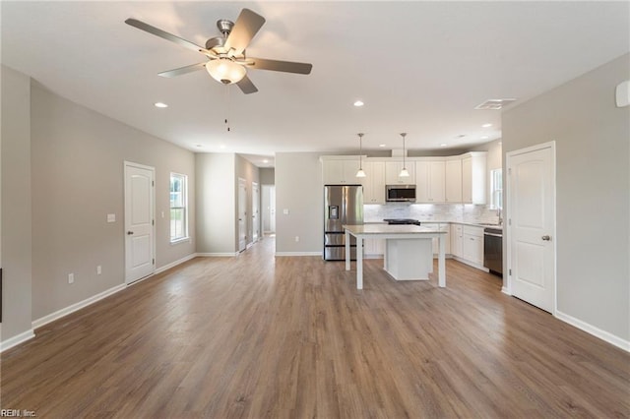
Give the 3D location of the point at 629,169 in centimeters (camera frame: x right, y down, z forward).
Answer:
(285, -36, 245)

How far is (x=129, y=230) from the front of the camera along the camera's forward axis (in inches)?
179

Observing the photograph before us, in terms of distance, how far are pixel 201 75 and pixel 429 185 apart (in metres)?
5.62

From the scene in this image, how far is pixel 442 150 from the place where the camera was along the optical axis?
23.1 feet

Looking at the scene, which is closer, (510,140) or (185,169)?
(510,140)

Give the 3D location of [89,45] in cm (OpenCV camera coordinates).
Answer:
(-188, -137, 225)

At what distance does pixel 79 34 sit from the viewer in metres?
2.11

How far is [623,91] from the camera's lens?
8.05 ft

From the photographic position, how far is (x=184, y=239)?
6375mm

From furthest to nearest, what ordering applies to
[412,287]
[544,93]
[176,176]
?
[176,176] → [412,287] → [544,93]

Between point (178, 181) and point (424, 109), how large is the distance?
214 inches

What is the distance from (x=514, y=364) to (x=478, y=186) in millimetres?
4651

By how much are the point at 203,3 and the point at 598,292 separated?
4.31 meters

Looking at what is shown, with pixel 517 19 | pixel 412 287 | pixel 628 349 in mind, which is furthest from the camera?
pixel 412 287

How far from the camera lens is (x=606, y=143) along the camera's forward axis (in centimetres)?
264

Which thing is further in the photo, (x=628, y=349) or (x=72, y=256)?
(x=72, y=256)

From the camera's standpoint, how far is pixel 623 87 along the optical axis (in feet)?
8.05

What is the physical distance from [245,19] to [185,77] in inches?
64.7

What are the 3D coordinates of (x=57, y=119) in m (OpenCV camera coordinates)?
(-3.15, -1.10, 3.31)

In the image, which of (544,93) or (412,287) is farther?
(412,287)

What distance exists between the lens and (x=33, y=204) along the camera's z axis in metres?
3.01

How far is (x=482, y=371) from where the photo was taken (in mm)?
2156

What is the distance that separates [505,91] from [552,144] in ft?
2.72
